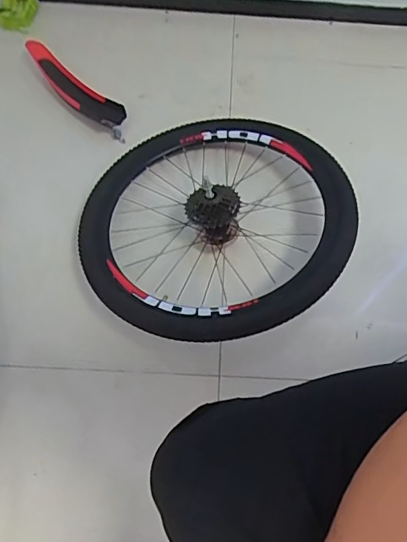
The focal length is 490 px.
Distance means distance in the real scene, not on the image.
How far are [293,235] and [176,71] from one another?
0.496 meters

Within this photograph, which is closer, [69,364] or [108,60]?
[69,364]

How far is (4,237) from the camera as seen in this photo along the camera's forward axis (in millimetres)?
1044

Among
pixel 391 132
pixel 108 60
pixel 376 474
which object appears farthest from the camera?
pixel 391 132

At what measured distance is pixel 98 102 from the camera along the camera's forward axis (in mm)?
1076

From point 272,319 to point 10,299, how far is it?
1.906ft

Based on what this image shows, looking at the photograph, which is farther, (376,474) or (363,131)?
(363,131)

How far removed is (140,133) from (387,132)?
2.582ft

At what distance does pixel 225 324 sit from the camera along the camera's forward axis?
0.796m

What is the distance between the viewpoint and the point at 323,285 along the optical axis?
0.807 meters

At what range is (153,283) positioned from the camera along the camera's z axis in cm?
104.1

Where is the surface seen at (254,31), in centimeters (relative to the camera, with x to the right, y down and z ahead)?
(11.3, -52.8, 110.2)

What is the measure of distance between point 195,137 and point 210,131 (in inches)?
1.37

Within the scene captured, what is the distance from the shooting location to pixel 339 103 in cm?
134.9

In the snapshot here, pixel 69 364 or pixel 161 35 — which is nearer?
pixel 69 364

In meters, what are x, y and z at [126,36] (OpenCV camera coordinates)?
(-0.160, -0.487, 1.050)

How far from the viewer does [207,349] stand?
91.7 centimetres

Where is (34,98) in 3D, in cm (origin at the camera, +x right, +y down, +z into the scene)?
(-37.1, -37.6, 110.8)

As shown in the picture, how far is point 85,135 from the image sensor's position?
1.090 metres

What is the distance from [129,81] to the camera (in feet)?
3.489

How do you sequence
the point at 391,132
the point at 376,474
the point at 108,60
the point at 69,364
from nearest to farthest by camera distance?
1. the point at 376,474
2. the point at 69,364
3. the point at 108,60
4. the point at 391,132

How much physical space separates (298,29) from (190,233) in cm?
52.3

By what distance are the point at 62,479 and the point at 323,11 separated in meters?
1.035
